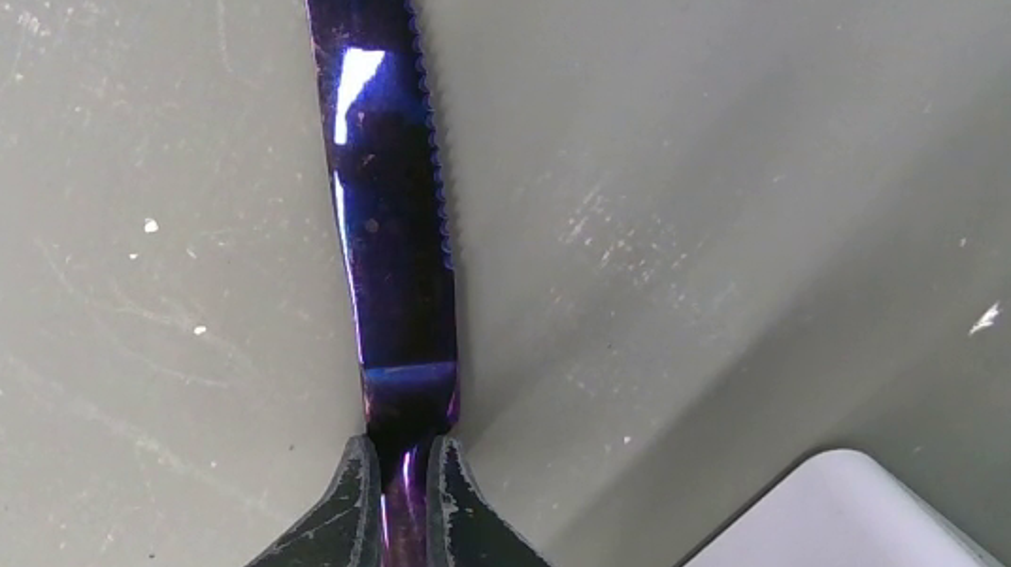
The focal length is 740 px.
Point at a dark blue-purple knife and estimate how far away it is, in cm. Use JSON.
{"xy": [378, 125], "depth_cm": 12.1}
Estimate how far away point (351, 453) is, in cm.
13.0
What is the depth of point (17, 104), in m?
0.12
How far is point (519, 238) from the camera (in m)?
0.13
